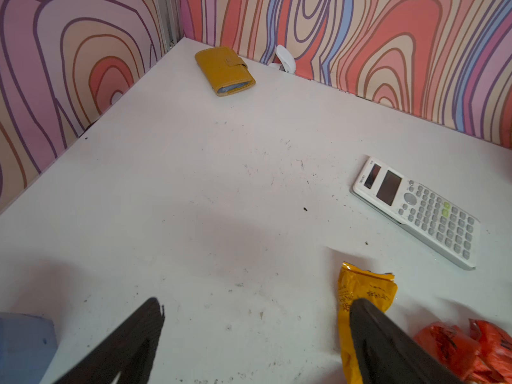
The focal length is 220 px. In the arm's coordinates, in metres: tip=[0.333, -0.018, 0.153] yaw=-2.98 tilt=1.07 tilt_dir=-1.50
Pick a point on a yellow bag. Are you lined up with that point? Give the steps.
Yellow bag: pixel (360, 283)
Spot straight below the gripper: (233, 328)
Offset right in the image: about 0.120 m
Offset up in the image: about 0.033 m
Image right, in the arm's axes = (cos(yaw), sin(yaw)) = (cos(-2.98), sin(-2.98)) = (-0.987, -0.161)
Image up, in the arm's axes = (-sin(yaw), cos(yaw)) = (0.161, -0.987)
Move = offset right * image right + offset up * image up = 0.120 * (-0.987, -0.161) + 0.033 * (0.161, -0.987) = (-0.113, -0.052) m
Target = tip + move = (0.333, -0.018) + (-0.113, -0.052) = (0.220, -0.070) m
Length of the move = sqrt((-0.113)^2 + (-0.052)^2) = 0.124 m
Lined up (within 0.02 m)? 0.124 >= 0.02, so no
